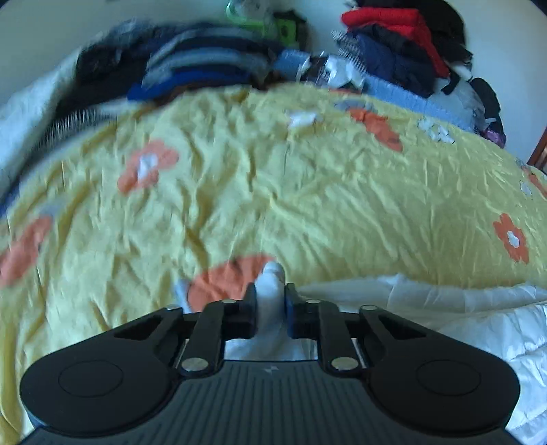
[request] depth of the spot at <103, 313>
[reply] 16.8 cm
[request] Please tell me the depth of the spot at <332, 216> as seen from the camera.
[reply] 26.1 cm
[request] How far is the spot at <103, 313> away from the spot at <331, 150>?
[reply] 32.8 cm
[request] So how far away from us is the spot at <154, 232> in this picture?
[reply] 22.7 cm
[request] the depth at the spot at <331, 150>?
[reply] 33.5 cm
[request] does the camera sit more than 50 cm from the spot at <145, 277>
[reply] no
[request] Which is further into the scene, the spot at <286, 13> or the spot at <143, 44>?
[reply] the spot at <286, 13>
